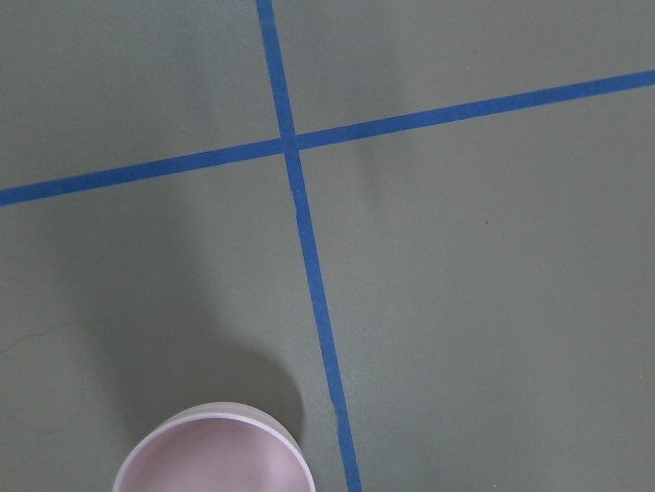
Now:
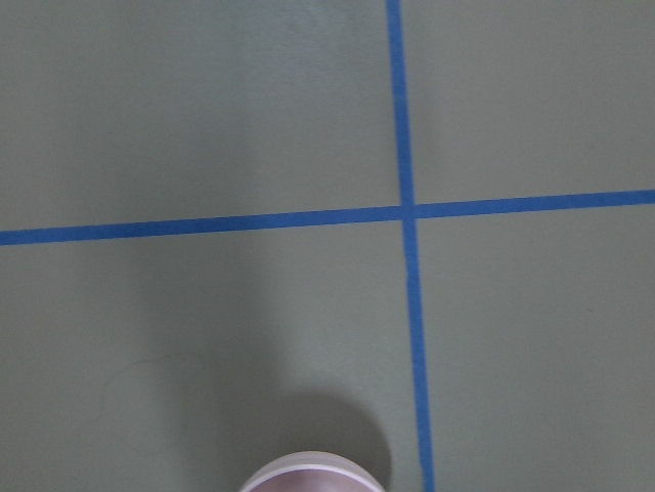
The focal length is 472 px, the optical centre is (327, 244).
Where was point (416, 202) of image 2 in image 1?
[296, 132]
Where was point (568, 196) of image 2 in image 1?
[454, 109]
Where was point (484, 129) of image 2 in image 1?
[358, 46]
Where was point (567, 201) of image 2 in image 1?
[453, 114]
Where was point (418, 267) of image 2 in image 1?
[306, 200]
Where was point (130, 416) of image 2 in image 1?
[24, 392]
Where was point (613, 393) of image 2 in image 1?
[521, 307]
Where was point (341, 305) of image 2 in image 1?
[230, 251]
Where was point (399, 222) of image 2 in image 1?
[282, 156]
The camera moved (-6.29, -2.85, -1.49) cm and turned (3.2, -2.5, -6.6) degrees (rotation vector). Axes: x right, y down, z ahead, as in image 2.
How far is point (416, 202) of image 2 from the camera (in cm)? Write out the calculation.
Same point in image 1: (296, 132)
Lens distortion: small
Corrected for the turn = (296, 132) rotated by (-3.2, 2.5, 6.6) degrees = (328, 158)
Parallax in x = 328 - 416 = -88 px
Pixels from centre = 328 - 327 = 1 px
Depth = (focal length * move right - pixels from centre * move ahead) / parallax = (472 * (-6.29) - 1 * (-1.49)) / (-88) = (-2968.88 - (-1.49)) / (-88) = -2967.39 / (-88) = 33.7 cm
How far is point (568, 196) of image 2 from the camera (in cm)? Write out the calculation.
Same point in image 1: (454, 109)
Lens distortion: small
Corrected for the turn = (454, 109) rotated by (-3.2, 2.5, 6.6) degrees = (488, 152)
Parallax in x = 488 - 568 = -80 px
Pixels from centre = 488 - 327 = 161 px
Depth = (focal length * move right - pixels from centre * move ahead) / parallax = (472 * (-6.29) - 161 * (-1.49)) / (-80) = (-2968.88 - (-239.89)) / (-80) = -2728.99 / (-80) = 34.1 cm
